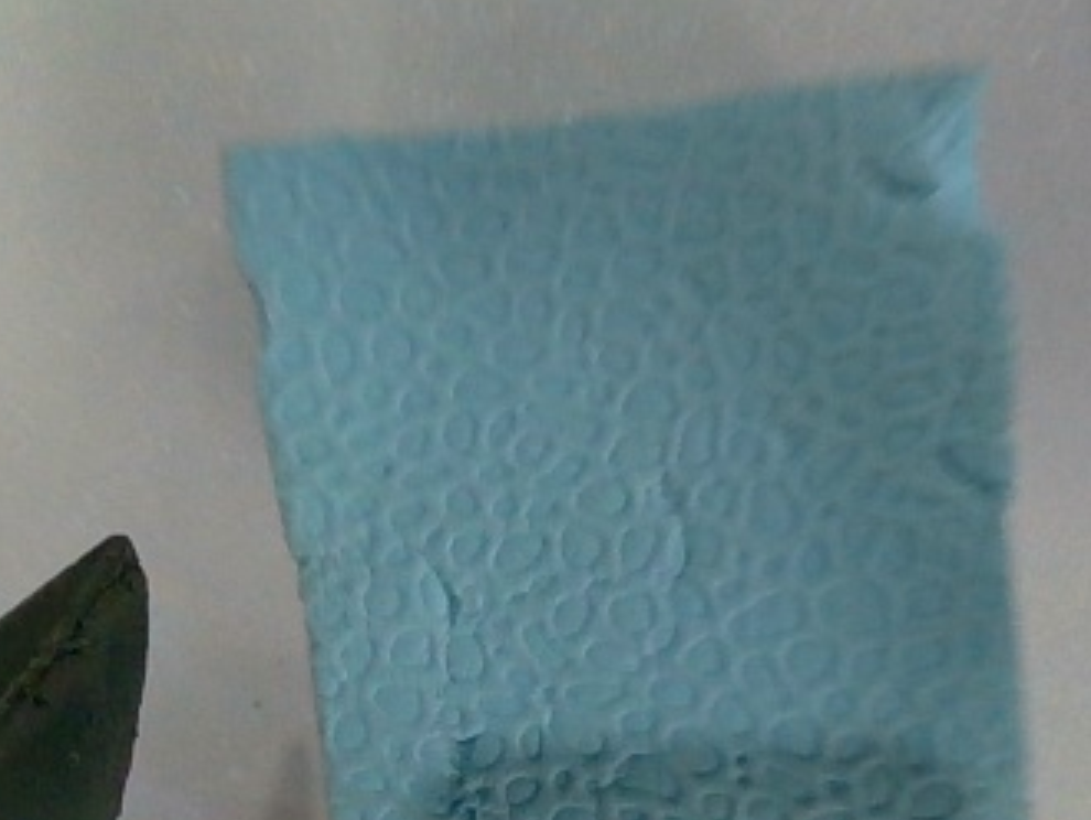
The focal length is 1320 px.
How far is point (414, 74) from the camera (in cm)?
17.4
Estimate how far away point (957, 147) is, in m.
0.108
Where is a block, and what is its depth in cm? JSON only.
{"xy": [636, 395], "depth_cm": 10.9}
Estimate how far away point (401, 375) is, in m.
0.109
